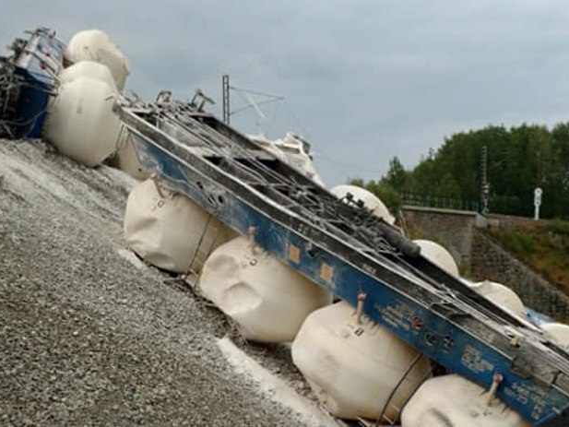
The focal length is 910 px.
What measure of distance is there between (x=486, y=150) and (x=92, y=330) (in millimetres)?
49250

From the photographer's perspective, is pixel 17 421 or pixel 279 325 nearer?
pixel 17 421

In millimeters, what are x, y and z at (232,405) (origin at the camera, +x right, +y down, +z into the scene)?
(-426, 1582, 7516)

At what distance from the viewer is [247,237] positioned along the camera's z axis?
966 cm

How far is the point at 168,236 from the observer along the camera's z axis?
10.7 meters

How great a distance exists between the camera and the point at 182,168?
10.6 metres

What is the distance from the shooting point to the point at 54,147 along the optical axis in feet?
53.4

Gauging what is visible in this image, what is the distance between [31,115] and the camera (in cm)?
1587

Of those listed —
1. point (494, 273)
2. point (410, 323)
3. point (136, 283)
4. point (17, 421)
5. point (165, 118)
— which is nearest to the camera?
point (17, 421)

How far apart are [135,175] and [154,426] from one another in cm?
1166

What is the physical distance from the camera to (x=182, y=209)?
10636 mm

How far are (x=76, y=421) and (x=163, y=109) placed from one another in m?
7.65

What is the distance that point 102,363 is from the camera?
6946 mm

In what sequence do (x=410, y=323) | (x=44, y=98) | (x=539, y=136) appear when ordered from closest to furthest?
(x=410, y=323), (x=44, y=98), (x=539, y=136)

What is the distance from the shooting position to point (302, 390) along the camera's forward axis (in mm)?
8702

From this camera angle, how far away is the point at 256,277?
363 inches

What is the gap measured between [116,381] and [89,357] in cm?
33

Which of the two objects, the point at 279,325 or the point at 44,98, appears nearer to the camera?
the point at 279,325

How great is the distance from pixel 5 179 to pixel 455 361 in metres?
7.00

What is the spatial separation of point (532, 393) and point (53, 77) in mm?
11539

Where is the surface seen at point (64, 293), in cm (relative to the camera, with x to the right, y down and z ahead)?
(-198, 72, 820)

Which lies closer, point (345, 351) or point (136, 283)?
point (345, 351)

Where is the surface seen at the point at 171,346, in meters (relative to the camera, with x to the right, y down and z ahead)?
(-1.03, 1.22, 8.35)
